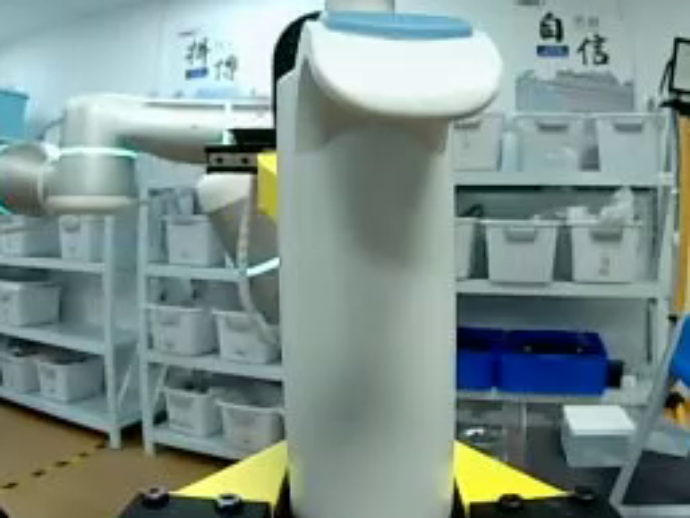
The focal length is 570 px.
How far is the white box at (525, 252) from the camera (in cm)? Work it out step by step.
Real size ≈ 25.1 cm
Edge pixels: (487, 252), (554, 252)
Apparent size = 554 − 487 = 67 px
Distance = focal length × real size ÷ apparent size = 570 × 25.1 ÷ 67 = 213.5 cm
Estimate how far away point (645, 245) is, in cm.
236.3
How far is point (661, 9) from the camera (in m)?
2.447
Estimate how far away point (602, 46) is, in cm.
252.7
